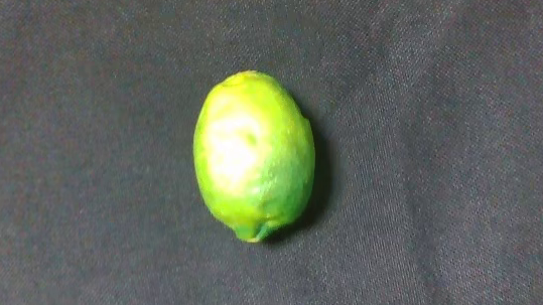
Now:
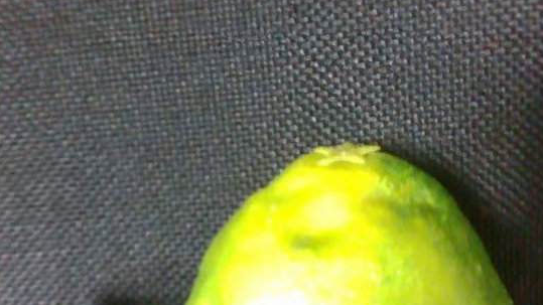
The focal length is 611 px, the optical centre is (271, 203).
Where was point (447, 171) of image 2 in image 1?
[291, 92]
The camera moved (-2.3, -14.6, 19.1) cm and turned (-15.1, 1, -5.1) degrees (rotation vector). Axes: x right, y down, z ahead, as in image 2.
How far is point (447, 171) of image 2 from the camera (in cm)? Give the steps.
Same point in image 1: (291, 92)
Lens distortion: small
With the camera's turn undone = (291, 92) rotated by (15.1, -1, 5.1) degrees = (300, -85)
Shift in y = -85 - 171 = -256 px
Pixels from centre = -85 - 203 = -288 px
Depth = (focal length · move down - pixels from centre · move ahead) / shift = (611 · (-14.6) - (-288) · 19.1) / (-256) = (-8920.6 - (-5500.8)) / (-256) = -3419.8 / (-256) = 13.4 cm
